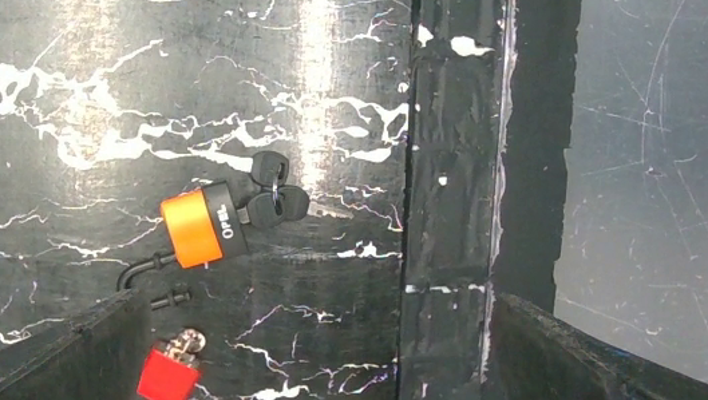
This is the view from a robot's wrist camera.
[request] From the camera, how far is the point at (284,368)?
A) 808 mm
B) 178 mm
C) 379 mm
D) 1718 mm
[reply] C) 379 mm
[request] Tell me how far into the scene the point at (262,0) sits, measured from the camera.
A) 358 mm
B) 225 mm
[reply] A) 358 mm
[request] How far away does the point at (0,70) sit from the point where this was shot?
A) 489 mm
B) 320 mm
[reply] B) 320 mm
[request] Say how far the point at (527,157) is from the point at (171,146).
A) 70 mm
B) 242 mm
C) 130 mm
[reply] B) 242 mm
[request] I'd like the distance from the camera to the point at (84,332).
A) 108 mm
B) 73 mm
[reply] A) 108 mm
